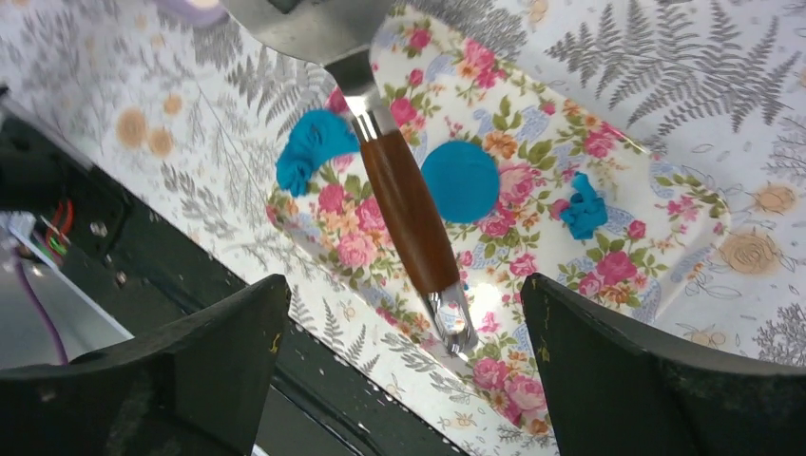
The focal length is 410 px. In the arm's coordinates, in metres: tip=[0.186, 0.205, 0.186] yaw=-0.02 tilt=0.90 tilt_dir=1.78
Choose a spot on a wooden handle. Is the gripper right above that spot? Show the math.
Wooden handle: pixel (415, 227)
Going straight down, the gripper lands at: (429, 272)
Error right in the picture ≈ -0.005 m
Error up in the picture ≈ 0.021 m
Picture right, in the arm's axes = (cos(yaw), sin(yaw)) = (cos(-0.02), sin(-0.02)) = (1.000, -0.020)
Picture up, in the arm's axes = (-sin(yaw), cos(yaw)) = (0.020, 1.000)
Move = error right × picture right + error up × picture up = -0.005 × (1.000, -0.020) + 0.021 × (0.020, 1.000) = (-0.005, 0.021) m
New position = tip + move = (0.186, 0.205) + (-0.005, 0.021) = (0.181, 0.226) m
Distance to move = √((-0.005)² + 0.021²) = 0.022 m
Lined up (within 0.02 m)? 0.022 ≥ 0.02, so no
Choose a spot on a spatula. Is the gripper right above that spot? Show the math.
Spatula: pixel (317, 30)
Going straight down, the gripper lands at: (429, 272)
Error right in the picture ≈ -0.044 m
Error up in the picture ≈ 0.107 m
Picture right, in the arm's axes = (cos(yaw), sin(yaw)) = (cos(-0.02), sin(-0.02)) = (1.000, -0.020)
Picture up, in the arm's axes = (-sin(yaw), cos(yaw)) = (0.020, 1.000)
Move = error right × picture right + error up × picture up = -0.044 × (1.000, -0.020) + 0.107 × (0.020, 1.000) = (-0.042, 0.108) m
New position = tip + move = (0.186, 0.205) + (-0.042, 0.108) = (0.144, 0.313) m
Distance to move = √((-0.042)² + 0.108²) = 0.116 m
Lined up (within 0.02 m)? 0.116 ≥ 0.02, so no
